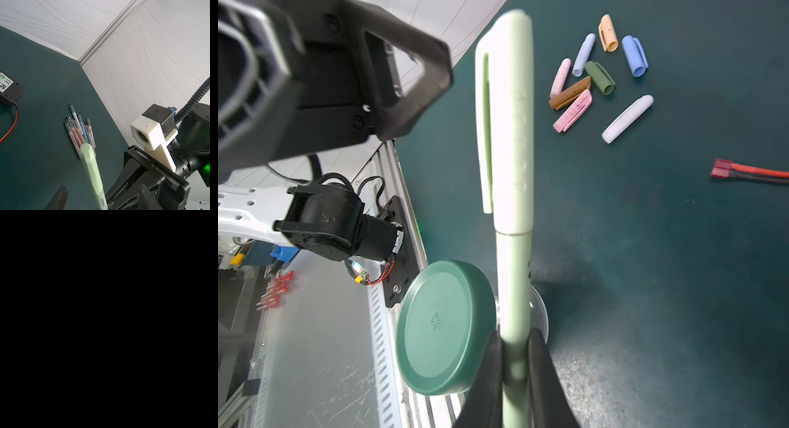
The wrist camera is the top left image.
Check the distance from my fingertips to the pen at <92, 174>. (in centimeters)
3.6 centimeters.

